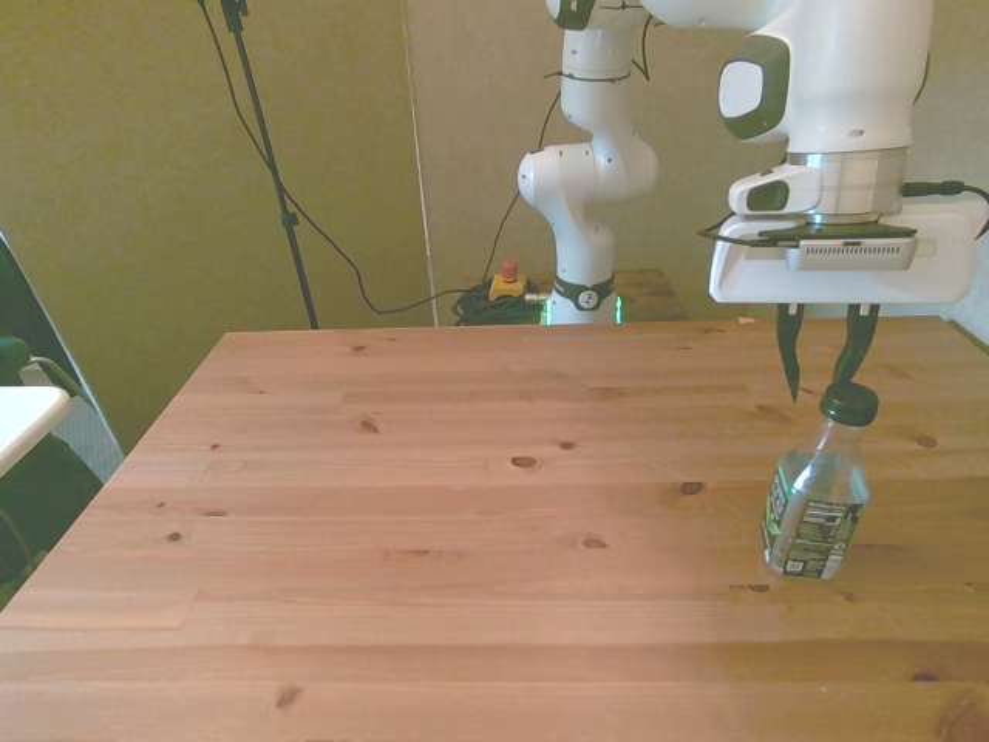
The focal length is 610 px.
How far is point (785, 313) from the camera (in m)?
0.54
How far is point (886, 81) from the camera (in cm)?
43.1
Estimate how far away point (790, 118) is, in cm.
49.5
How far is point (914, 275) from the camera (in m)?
0.49
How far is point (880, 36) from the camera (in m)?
0.42
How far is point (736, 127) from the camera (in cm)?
54.6
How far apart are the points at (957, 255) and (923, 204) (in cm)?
4.8
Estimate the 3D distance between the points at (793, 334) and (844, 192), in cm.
13.2
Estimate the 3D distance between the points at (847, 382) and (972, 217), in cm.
15.9
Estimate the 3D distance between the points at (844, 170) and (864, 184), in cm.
1.8
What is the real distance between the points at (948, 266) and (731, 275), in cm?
16.0
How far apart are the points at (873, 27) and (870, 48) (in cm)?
1.3
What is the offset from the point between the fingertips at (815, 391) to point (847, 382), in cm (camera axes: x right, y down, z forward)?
1.7, -0.9, -2.3
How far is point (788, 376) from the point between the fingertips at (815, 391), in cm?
3.3
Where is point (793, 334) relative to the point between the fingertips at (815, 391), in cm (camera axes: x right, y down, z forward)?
-3.2, -5.2, -2.4
